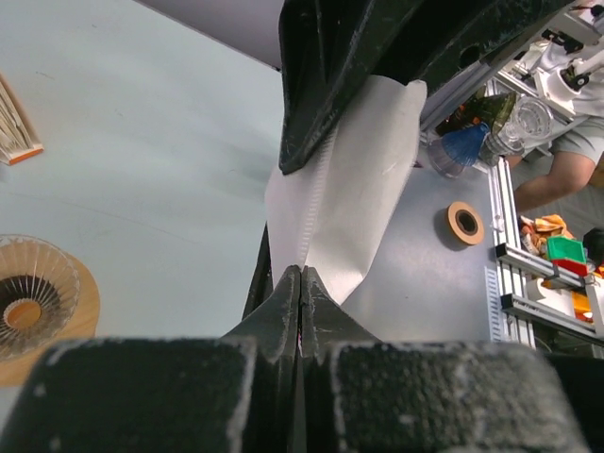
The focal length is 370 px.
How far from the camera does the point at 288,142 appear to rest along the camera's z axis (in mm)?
157

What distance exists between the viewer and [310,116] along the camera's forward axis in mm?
147

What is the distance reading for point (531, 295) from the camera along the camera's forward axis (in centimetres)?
81.1

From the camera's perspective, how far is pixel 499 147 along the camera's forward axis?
3.011 ft

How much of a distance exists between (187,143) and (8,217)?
0.266 meters

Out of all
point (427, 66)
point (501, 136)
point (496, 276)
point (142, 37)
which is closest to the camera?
point (427, 66)

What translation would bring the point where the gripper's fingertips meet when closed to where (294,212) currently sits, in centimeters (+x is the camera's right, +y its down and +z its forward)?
(-0.3, -2.5, 1.2)

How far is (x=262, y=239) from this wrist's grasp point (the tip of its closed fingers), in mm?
455

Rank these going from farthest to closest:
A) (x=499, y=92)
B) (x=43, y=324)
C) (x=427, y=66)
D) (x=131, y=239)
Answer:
(x=499, y=92), (x=131, y=239), (x=43, y=324), (x=427, y=66)

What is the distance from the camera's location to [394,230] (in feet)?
2.376

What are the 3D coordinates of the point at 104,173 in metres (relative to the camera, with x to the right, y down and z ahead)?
(-0.292, -0.082, 0.532)

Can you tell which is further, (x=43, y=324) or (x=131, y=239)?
(x=131, y=239)

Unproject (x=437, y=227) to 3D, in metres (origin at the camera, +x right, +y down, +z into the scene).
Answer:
(0.280, -0.003, 0.780)

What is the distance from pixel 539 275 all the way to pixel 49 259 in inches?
36.66

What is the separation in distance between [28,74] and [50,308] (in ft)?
1.373

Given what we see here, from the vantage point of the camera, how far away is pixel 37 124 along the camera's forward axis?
0.521 m

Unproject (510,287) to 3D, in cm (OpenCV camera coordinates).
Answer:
(44.8, 12.7, 80.0)

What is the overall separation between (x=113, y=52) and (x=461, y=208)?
736mm

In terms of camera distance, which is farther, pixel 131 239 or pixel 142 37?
pixel 142 37

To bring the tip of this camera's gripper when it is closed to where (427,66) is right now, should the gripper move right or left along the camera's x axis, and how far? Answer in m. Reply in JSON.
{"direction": "right", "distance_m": 0.051}

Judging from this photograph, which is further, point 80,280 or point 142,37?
point 142,37

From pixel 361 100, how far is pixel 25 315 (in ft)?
1.145

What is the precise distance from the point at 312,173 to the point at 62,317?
0.287 metres

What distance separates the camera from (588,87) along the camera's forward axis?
1.184 metres

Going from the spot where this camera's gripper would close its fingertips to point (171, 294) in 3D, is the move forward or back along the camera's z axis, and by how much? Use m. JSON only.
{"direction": "forward", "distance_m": 0.353}

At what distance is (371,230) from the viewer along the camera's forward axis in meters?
0.163

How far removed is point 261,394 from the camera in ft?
0.150
